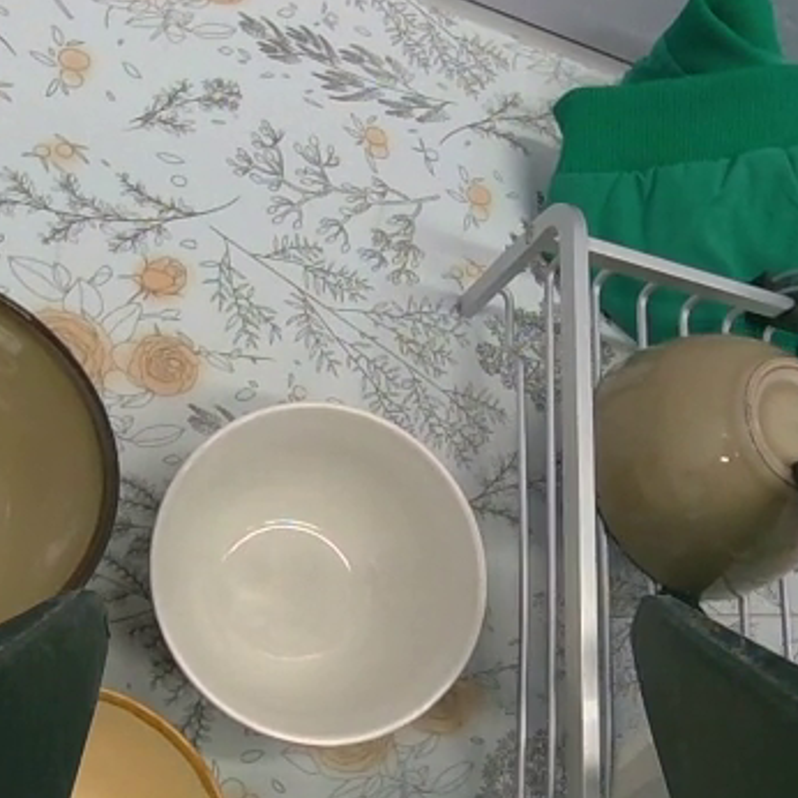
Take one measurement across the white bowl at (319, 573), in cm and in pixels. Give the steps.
Physical span ≈ 11.3 cm
Edge pixels: (284, 408), (351, 740)
Apparent span = √((351 − 284)² + (740 − 408)²) = 339 px
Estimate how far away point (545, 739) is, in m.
0.379
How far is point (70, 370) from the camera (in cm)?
25.7
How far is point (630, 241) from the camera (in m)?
0.424
